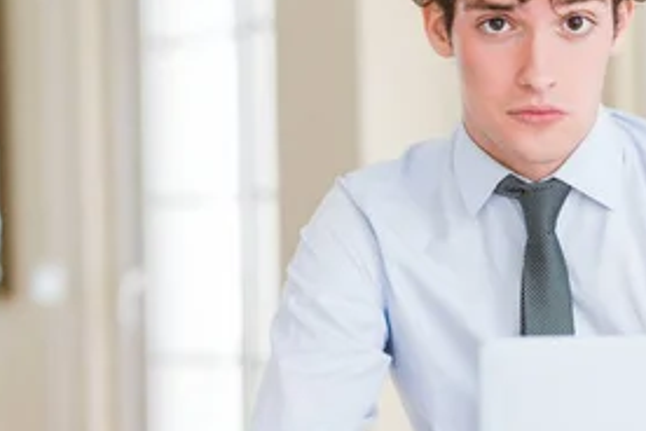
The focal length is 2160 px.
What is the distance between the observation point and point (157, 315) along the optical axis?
603cm

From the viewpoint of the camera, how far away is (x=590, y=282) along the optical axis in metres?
2.52

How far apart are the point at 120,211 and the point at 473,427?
3.77m

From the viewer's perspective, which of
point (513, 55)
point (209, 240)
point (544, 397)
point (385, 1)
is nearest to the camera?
point (544, 397)

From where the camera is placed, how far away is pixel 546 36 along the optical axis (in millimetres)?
2379

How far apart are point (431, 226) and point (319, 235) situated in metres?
0.13

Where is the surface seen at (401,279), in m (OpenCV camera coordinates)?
(0.09, 0.07, 2.51)

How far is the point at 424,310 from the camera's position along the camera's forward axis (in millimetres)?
2505

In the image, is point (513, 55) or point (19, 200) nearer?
point (513, 55)

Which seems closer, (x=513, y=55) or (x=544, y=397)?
(x=544, y=397)

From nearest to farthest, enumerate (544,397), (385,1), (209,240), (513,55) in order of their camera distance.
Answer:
(544,397)
(513,55)
(385,1)
(209,240)

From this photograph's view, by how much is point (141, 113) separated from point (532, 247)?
377 cm

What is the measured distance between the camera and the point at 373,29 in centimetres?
444

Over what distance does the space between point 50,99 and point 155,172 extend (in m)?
0.50

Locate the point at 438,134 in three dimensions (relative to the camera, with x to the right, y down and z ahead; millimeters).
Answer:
(242, -169, 4509)

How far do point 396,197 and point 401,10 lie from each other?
1985 mm

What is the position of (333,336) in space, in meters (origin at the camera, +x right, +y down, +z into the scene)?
(0.01, 0.14, 2.42)

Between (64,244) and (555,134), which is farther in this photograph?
(64,244)

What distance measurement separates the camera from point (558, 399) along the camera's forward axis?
171cm

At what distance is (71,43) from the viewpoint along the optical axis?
623cm

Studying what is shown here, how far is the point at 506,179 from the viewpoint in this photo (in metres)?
2.50

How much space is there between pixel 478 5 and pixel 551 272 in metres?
0.31

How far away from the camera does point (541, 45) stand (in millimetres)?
2371
